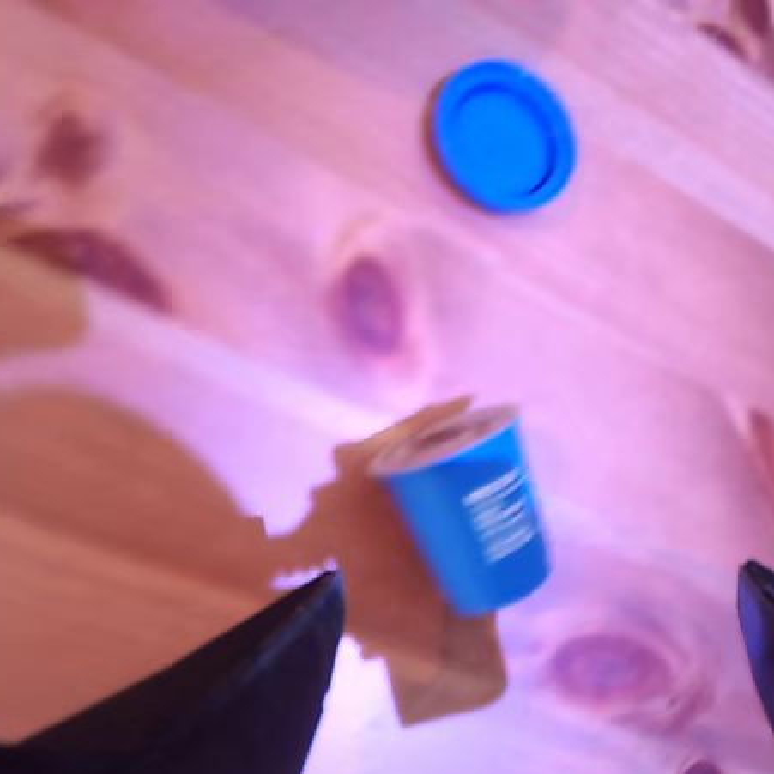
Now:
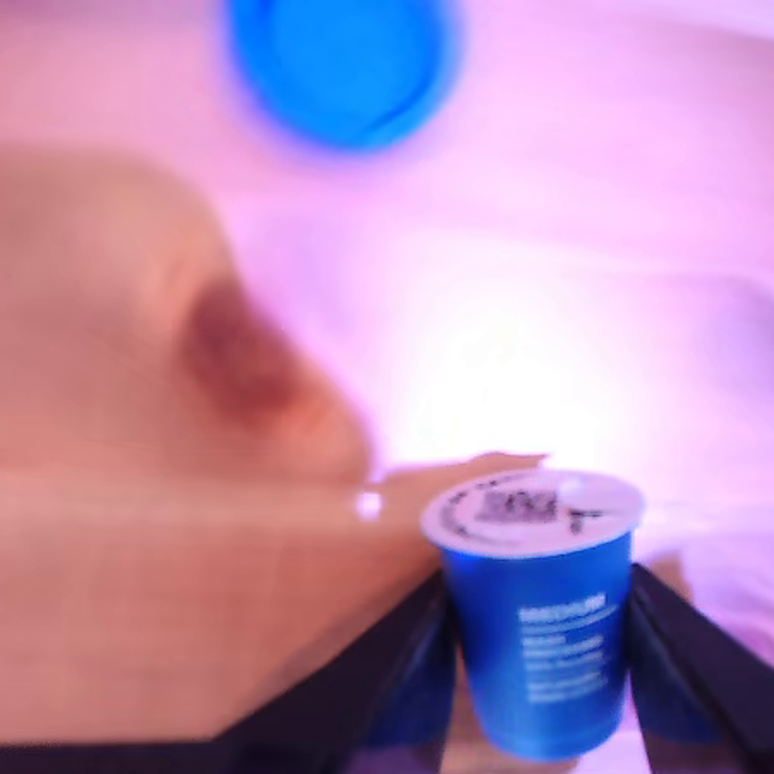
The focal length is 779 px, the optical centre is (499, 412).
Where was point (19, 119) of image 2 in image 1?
[284, 107]
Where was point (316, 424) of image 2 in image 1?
[400, 377]
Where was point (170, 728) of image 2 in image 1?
[217, 563]
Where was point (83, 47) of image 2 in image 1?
[341, 81]
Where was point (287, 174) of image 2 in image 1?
[438, 207]
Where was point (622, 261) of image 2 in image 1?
[632, 346]
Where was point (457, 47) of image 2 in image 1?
[568, 173]
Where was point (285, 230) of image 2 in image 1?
[425, 242]
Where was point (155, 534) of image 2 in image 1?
[263, 412]
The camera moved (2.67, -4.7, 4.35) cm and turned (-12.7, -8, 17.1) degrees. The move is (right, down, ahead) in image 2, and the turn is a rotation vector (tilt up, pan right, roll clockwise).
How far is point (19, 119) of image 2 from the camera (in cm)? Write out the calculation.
Match in image 1: (284, 107)
Lens distortion: small
With the camera's turn undone = (284, 107) rotated by (12.7, 8, -17.1) degrees = (268, -25)
Parallax in x = 268 − 19 = 249 px
Pixels from centre = 268 − 499 = -231 px
Depth = (focal length × move right − pixels from centre × move ahead) ÷ parallax = (779 × 2.67 − (-231) × 4.35) ÷ 249 = (2079.93 − (-1004.85)) ÷ 249 = 3084.78 ÷ 249 = 12.4 cm
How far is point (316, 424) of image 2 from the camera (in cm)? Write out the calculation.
Match in image 1: (400, 377)
Lens distortion: small
With the camera's turn undone = (400, 377) rotated by (12.7, 8, -17.1) degrees = (475, 218)
Parallax in y = 218 − 424 = -206 px
Pixels from centre = 218 − 412 = -194 px
Depth = (focal length × move down − pixels from centre × move ahead) ÷ parallax = (779 × (-4.7) − (-194) × 4.35) ÷ (-206) = (-3661.3 − (-843.9)) ÷ (-206) = -2817.4 ÷ (-206) = 13.7 cm
